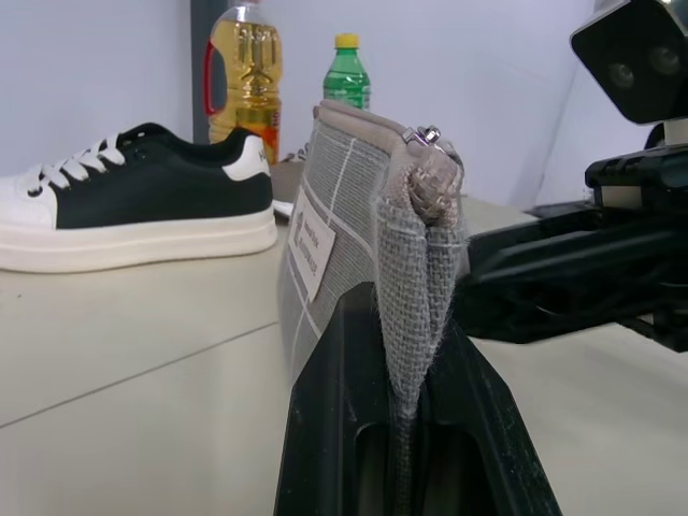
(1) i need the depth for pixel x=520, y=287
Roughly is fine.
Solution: Around 11 centimeters.
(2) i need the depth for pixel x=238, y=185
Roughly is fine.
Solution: Around 37 centimeters.
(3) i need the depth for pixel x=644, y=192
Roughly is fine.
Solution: Around 12 centimeters.
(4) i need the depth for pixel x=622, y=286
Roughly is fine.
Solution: Around 11 centimeters.
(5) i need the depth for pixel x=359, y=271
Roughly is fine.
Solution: Around 11 centimeters.
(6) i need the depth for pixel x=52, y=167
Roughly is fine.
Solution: Around 33 centimeters.
